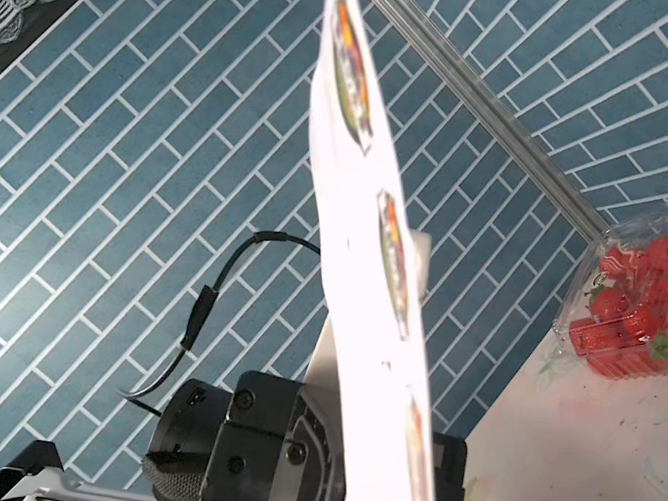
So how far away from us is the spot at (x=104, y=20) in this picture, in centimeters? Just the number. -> 72.6
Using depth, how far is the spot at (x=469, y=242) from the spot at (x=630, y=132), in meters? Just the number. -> 0.271
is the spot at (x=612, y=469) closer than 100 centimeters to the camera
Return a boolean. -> true
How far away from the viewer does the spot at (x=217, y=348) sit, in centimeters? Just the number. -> 74.0
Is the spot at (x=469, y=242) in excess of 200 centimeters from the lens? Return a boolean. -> false
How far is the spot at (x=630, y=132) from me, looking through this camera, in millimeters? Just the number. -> 620
